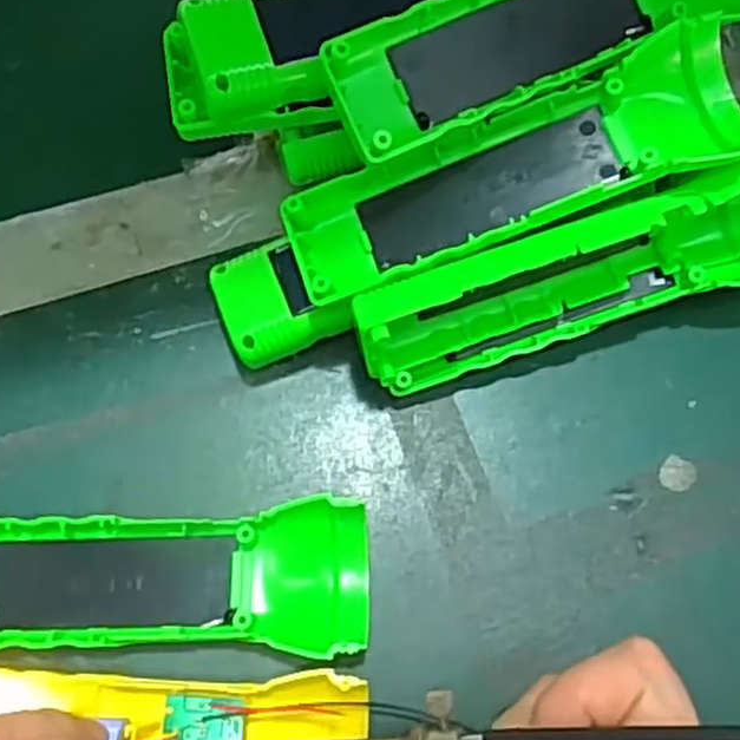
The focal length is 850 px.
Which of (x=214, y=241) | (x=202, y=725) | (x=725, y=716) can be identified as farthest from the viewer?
(x=214, y=241)

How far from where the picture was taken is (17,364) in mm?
330

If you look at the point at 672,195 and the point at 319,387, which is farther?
the point at 319,387

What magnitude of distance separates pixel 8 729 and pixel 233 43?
0.22 m

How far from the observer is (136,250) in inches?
13.61

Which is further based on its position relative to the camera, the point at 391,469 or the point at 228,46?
the point at 391,469

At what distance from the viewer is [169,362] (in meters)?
0.33

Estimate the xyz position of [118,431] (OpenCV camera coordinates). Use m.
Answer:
(-0.096, 0.023, 0.325)

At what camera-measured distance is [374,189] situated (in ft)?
0.99

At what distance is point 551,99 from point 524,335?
0.09 meters

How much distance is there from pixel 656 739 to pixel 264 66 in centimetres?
23.1

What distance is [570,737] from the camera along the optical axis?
0.731 ft

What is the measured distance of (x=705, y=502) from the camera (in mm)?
322

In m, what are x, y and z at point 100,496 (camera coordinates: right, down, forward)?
(-0.101, 0.047, 0.319)

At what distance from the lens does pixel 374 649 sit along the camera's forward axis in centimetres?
30.4

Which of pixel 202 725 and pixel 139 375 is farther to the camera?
pixel 139 375

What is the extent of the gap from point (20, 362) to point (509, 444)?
192 mm

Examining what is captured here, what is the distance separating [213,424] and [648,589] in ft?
0.57

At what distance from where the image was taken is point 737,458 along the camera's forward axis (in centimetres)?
32.4

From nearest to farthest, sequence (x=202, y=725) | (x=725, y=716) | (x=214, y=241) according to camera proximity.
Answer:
1. (x=202, y=725)
2. (x=725, y=716)
3. (x=214, y=241)

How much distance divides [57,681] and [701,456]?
0.25 meters

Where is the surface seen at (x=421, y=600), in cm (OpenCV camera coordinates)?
(1.9, 8.4, 31.1)

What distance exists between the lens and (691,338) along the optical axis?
0.34 m
